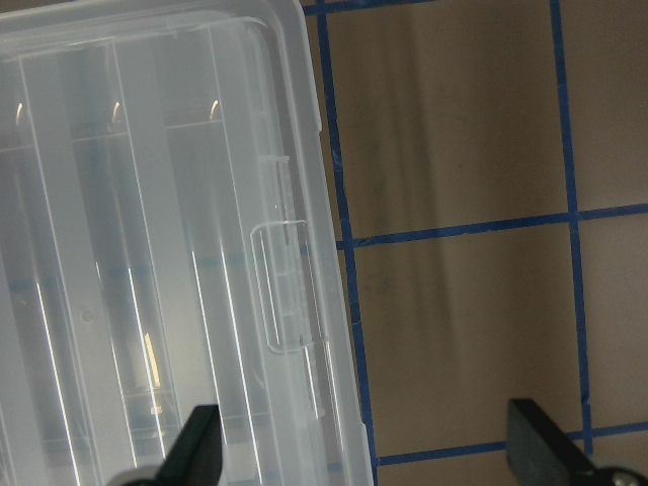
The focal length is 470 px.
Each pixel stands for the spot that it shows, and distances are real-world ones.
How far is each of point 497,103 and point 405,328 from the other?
24.9 cm

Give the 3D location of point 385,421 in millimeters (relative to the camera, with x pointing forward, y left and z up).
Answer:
(503, -63, -191)

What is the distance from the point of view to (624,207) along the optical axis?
0.489 meters

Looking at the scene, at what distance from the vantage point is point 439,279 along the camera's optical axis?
49.2cm

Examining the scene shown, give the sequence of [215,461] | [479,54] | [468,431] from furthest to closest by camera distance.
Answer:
[468,431], [479,54], [215,461]

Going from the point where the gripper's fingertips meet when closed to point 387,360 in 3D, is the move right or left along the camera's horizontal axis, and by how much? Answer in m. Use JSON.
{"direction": "right", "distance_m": 0.053}

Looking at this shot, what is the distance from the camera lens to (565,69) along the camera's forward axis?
1.560 ft

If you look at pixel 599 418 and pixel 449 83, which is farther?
pixel 599 418

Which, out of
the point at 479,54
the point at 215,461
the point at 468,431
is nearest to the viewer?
the point at 215,461

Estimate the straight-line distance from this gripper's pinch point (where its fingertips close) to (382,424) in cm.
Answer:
37.3

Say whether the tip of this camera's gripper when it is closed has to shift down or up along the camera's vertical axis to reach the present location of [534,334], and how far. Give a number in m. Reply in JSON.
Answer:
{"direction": "down", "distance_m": 0.040}

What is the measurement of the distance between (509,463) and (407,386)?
36.6cm

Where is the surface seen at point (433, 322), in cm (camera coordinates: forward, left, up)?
(49.6, -11.3, -8.4)

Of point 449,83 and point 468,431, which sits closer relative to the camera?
point 449,83

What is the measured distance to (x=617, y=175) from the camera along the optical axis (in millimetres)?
486

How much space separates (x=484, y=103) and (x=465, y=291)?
193 millimetres

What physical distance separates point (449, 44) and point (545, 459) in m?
0.439

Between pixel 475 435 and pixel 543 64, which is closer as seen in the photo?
pixel 543 64

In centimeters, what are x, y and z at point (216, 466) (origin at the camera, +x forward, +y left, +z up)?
(13.9, 3.3, -6.6)

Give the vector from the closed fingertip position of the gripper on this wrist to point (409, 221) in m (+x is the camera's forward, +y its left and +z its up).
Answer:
(0.326, -0.074, 0.080)

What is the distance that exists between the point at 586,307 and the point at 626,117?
20.0 centimetres

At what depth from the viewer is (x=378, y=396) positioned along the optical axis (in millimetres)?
501

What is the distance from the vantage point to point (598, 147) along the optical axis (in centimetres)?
48.3

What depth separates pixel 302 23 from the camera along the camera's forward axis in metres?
0.298

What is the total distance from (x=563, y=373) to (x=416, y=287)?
0.609 ft

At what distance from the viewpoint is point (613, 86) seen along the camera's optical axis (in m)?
0.478

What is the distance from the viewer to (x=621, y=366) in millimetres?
504
